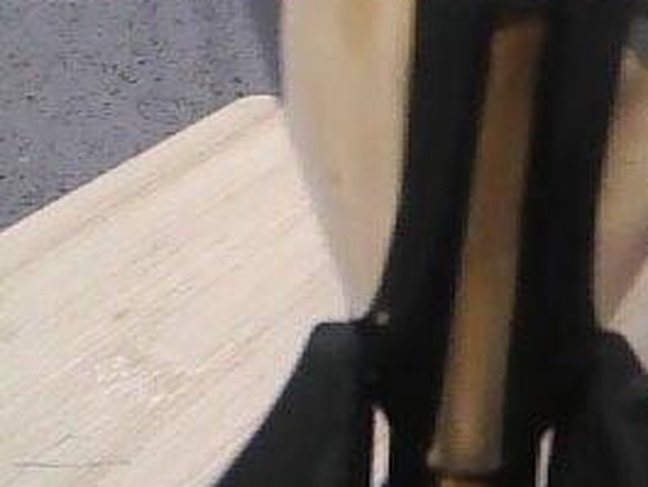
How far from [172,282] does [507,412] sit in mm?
184

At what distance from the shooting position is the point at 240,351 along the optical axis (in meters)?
0.251

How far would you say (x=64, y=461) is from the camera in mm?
231

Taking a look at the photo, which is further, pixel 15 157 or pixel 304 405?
pixel 15 157

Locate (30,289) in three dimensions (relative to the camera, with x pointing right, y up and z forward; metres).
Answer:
(-0.062, -0.009, 0.275)

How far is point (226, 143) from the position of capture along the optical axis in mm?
323

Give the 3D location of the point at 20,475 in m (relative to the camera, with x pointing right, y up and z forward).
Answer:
(-0.052, -0.040, 0.230)

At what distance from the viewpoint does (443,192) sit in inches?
3.05

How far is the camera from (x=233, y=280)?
272 mm

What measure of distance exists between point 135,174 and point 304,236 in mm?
54

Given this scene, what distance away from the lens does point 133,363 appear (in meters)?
0.252

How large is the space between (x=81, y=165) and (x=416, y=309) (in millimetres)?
278

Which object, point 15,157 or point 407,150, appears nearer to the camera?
point 407,150

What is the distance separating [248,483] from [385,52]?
0.031 m

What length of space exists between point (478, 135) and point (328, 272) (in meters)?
0.198

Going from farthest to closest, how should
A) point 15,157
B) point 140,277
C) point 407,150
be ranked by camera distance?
point 15,157
point 140,277
point 407,150

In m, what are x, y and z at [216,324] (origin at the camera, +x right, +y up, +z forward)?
(-0.022, -0.016, 0.259)

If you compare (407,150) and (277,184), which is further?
(277,184)

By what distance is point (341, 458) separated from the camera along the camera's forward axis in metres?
0.088

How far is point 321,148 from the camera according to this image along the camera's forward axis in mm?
83

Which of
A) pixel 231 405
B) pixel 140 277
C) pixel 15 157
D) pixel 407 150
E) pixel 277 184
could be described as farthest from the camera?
pixel 15 157

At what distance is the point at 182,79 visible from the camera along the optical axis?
39.7 centimetres

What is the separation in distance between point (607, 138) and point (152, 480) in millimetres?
166
